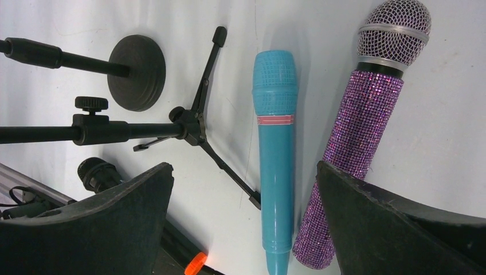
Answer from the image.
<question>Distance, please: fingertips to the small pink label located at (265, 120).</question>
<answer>9.6 centimeters</answer>
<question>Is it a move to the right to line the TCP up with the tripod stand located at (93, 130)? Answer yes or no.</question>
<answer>no</answer>
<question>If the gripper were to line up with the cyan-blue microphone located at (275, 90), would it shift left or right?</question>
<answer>right</answer>
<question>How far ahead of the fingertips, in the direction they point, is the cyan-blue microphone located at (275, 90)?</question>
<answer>9.7 centimeters</answer>
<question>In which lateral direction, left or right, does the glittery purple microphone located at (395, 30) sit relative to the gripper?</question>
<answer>right</answer>
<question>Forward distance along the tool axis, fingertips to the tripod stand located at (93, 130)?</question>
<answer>3.8 centimeters</answer>
